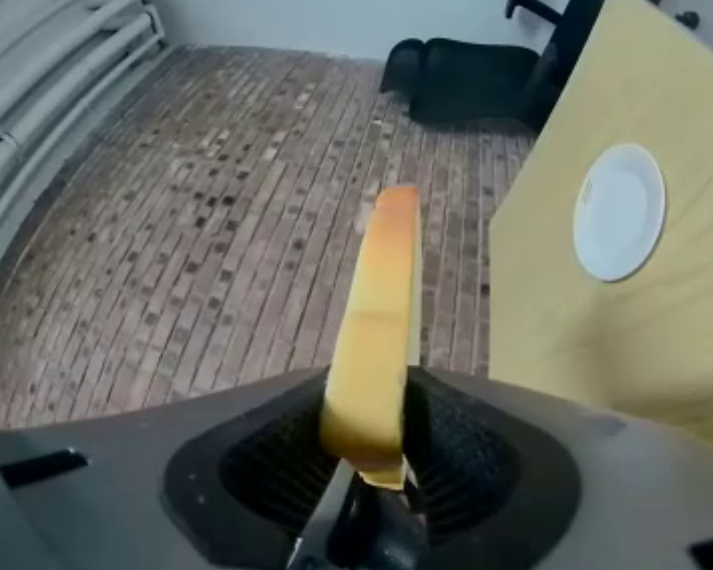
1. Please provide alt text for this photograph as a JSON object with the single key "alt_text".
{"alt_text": "View from a gripper holding a yellow and orange elongated object above a brick-patterned floor, beside a table with a white plate and near a black chair."}
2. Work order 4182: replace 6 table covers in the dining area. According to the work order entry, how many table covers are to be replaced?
6 table covers
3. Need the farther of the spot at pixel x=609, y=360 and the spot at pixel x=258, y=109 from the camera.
The spot at pixel x=258, y=109.
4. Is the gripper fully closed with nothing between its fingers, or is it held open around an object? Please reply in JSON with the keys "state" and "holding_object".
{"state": "held open around an object", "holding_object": true}
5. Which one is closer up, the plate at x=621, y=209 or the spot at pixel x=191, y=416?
The spot at pixel x=191, y=416.
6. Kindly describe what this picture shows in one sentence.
The picture shows a gripper holding a long yellow and orange item over a brick-patterned floor, with a white plate on a yellow-covered table to the right, a black chair at the top, and pale pipes at the upper left.
